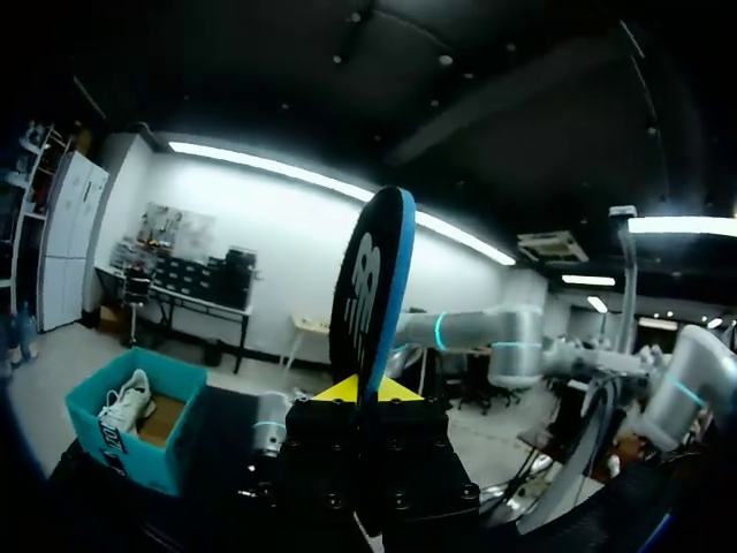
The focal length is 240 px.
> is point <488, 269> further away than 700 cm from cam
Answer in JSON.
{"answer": false}
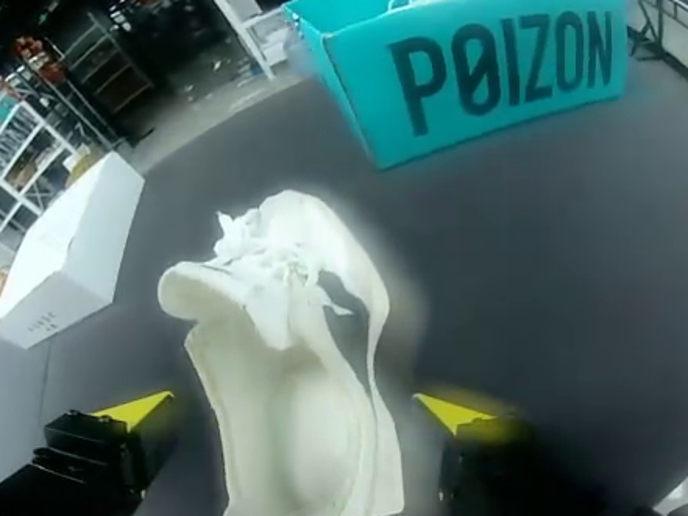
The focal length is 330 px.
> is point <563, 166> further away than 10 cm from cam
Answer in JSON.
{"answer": true}
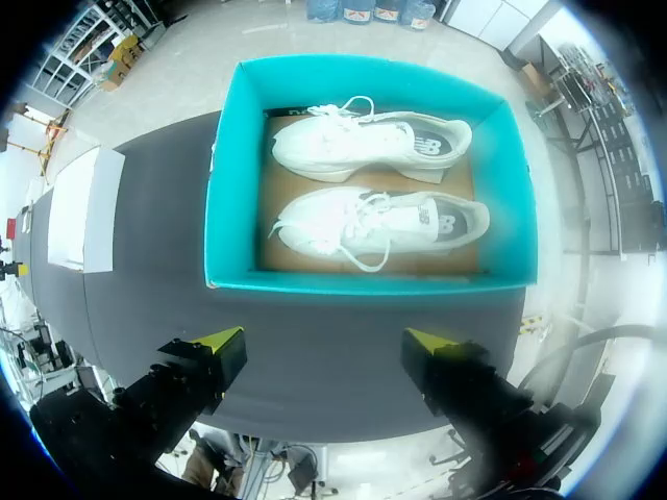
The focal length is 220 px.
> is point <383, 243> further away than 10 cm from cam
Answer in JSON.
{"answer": true}
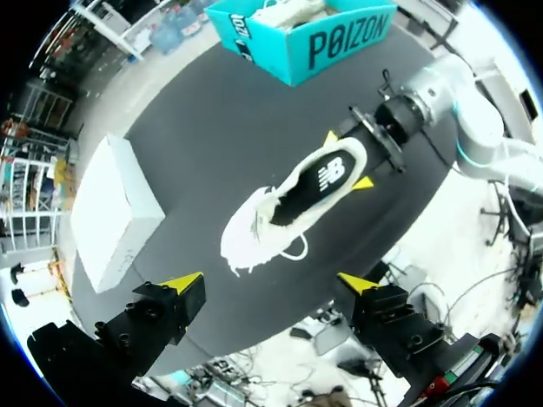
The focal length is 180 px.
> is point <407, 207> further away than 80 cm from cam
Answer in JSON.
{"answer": false}
